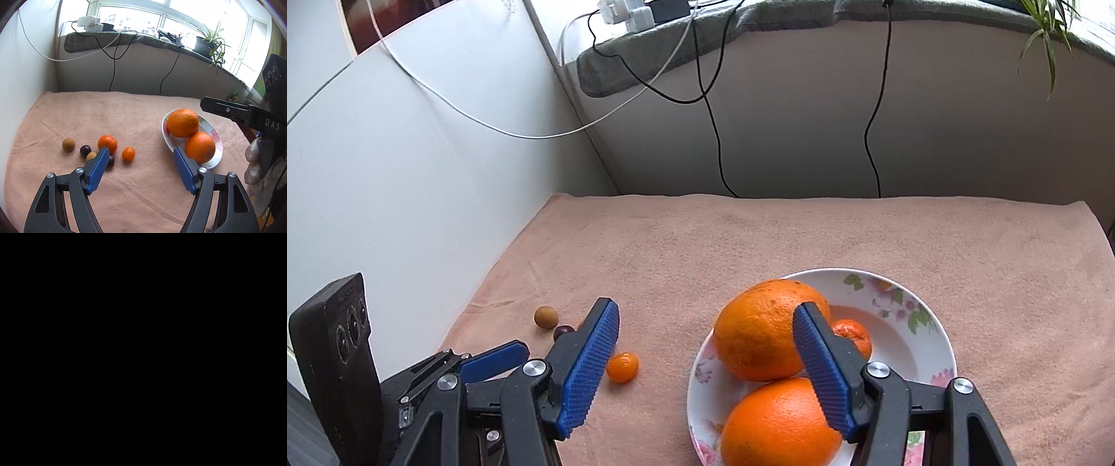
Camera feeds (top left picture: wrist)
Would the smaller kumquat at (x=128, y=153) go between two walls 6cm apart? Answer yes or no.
yes

